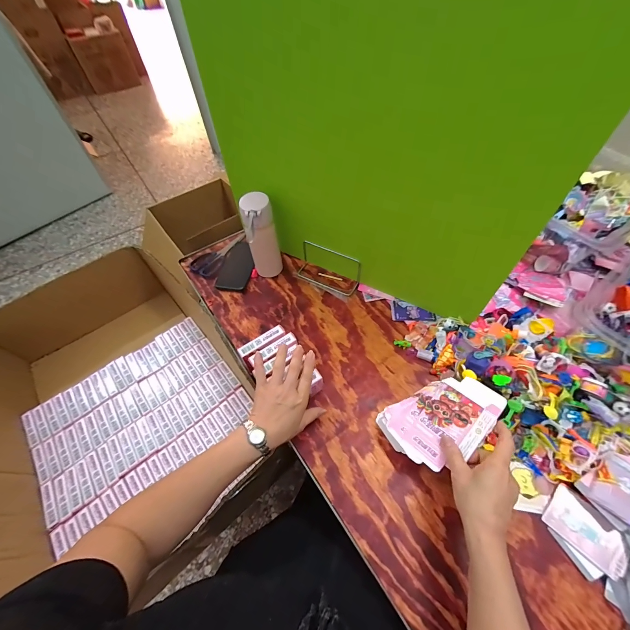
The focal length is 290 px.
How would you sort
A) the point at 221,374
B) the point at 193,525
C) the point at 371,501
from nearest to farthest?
the point at 193,525 → the point at 371,501 → the point at 221,374

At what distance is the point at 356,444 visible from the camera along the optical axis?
0.487m

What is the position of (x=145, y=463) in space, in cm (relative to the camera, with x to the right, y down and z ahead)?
(-35.2, 30.9, 59.6)

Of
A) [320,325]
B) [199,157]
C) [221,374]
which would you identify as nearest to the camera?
[320,325]

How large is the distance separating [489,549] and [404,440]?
0.152 metres

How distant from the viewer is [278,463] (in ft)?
1.774

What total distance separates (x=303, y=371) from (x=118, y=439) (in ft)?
1.553

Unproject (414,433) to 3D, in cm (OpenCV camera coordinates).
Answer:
(15.4, 18.4, 44.4)

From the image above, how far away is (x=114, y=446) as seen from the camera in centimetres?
62.1

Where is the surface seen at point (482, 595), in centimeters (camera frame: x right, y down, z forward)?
(17.7, 29.6, 30.3)

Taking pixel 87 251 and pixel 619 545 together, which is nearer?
pixel 619 545

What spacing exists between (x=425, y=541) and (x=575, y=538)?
202mm

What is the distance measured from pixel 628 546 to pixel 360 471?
1.164ft

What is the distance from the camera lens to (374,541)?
41.2 centimetres

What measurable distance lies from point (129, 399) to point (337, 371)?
50.7 centimetres

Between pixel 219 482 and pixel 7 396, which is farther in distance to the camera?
pixel 7 396

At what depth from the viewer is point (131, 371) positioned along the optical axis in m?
0.729

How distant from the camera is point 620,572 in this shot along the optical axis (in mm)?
371

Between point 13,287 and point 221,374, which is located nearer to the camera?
point 221,374

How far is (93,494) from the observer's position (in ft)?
1.854

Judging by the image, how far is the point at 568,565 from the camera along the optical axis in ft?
1.263

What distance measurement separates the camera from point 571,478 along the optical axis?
0.430 m

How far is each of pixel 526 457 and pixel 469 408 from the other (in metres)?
0.132
